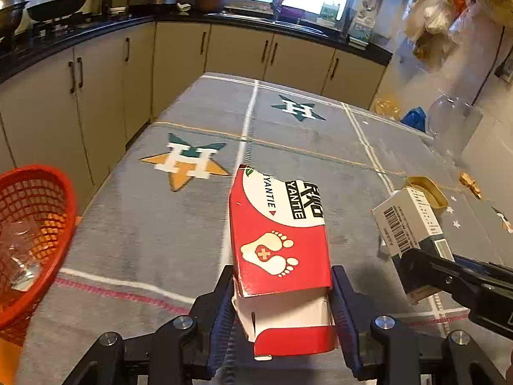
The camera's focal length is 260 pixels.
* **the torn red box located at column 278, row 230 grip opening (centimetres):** 4.1
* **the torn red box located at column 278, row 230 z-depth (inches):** 4.6
